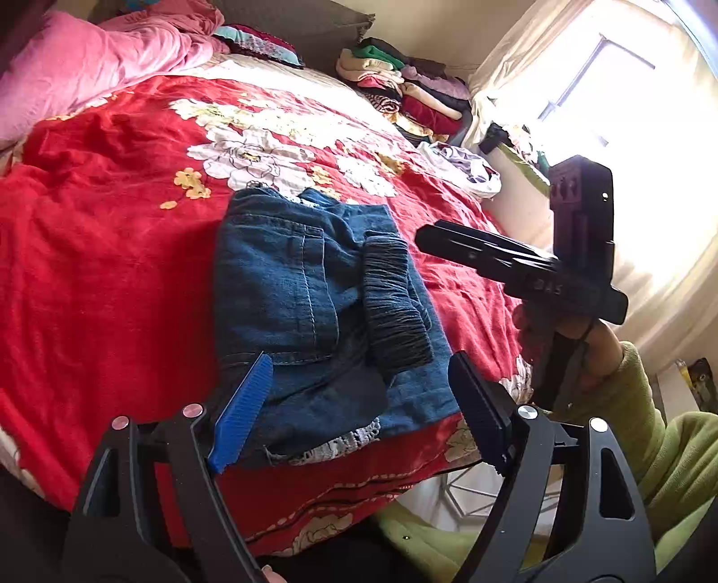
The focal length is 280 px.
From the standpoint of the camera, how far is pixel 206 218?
8.10 inches

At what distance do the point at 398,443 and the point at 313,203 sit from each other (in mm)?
215

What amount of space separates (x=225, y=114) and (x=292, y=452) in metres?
0.435

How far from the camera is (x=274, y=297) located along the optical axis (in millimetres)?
143

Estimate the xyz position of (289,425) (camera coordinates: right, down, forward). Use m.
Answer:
(-0.031, 0.062, 0.110)

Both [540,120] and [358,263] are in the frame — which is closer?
[358,263]

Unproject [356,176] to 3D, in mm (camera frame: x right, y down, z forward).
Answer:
(-3, -165, 393)

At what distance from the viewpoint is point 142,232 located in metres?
0.162

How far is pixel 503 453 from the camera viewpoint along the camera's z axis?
2.41 inches

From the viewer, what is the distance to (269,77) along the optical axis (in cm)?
69.7

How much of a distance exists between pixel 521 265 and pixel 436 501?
0.834 m

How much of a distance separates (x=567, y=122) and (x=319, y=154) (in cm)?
248.9

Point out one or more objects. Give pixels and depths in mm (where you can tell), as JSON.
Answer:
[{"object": "blue denim pants", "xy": [310, 305], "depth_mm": 147}, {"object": "red flowered bedspread", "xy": [112, 268]}, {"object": "green sleeve", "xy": [651, 426]}]

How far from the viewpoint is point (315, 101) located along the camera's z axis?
2.070 feet

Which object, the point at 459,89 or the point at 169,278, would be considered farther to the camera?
the point at 459,89

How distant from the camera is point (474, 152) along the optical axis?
5.786 ft

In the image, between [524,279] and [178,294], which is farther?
[178,294]

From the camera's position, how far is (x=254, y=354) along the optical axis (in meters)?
0.126
